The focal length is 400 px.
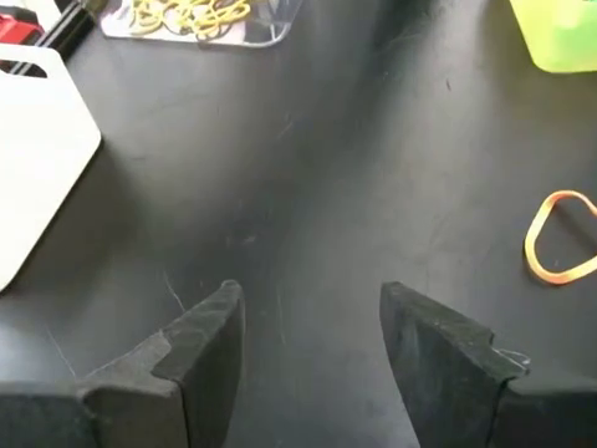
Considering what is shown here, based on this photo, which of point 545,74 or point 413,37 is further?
point 413,37

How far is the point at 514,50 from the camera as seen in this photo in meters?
0.370

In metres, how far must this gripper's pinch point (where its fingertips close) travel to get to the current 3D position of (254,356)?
0.160

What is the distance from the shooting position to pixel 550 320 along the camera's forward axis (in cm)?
24.8

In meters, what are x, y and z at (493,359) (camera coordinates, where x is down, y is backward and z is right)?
(0.022, -0.066, 0.031)

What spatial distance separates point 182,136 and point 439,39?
0.258 m

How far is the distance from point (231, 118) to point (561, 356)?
300mm

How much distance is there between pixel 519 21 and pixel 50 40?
1.587 ft

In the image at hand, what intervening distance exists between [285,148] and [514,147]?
0.177 meters

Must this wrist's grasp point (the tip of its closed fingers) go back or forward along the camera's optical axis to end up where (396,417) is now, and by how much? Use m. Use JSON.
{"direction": "forward", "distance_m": 0.119}

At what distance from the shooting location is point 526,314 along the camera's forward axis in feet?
0.826

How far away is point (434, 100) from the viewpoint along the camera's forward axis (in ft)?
1.144

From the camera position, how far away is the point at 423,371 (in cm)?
8.3

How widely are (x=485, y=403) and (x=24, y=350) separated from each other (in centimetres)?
30.7

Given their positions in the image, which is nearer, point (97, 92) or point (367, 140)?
point (367, 140)

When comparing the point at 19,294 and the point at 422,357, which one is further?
the point at 19,294

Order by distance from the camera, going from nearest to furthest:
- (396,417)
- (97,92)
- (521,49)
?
(396,417) < (521,49) < (97,92)

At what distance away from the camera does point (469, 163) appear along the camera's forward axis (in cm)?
31.2

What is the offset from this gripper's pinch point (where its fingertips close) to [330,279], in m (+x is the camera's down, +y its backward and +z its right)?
(0.017, -0.165, 0.017)

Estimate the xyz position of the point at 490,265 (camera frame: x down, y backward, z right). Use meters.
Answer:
(0.027, -0.269, 0.125)

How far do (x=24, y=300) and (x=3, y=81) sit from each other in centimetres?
20.2

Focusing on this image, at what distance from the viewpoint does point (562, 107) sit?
0.331 m

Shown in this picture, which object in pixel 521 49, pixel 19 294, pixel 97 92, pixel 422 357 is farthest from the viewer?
pixel 97 92

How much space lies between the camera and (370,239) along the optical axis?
0.944ft

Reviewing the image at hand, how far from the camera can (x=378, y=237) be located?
28.8 centimetres

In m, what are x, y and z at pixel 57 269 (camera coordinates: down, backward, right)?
(0.035, -0.299, -0.186)

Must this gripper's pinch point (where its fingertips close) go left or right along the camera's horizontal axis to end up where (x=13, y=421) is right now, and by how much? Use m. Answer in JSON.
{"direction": "left", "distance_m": 0.030}
